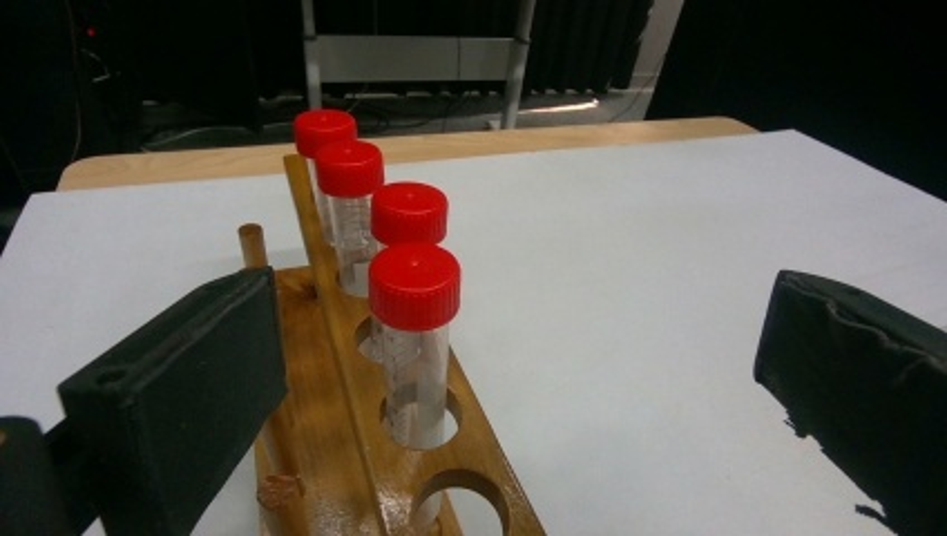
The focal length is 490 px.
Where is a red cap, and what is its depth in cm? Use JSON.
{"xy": [412, 269], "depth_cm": 10.7}
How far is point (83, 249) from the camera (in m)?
0.294
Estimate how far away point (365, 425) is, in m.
0.129
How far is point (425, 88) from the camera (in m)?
2.240
